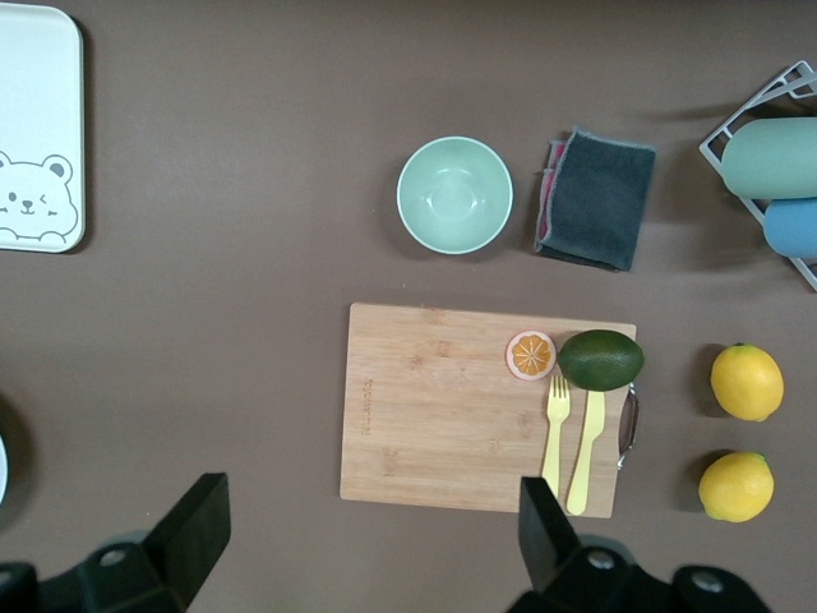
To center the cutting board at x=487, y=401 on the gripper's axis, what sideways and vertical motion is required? Right 10.3 cm; down 9.7 cm
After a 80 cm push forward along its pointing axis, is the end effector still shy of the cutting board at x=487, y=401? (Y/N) N
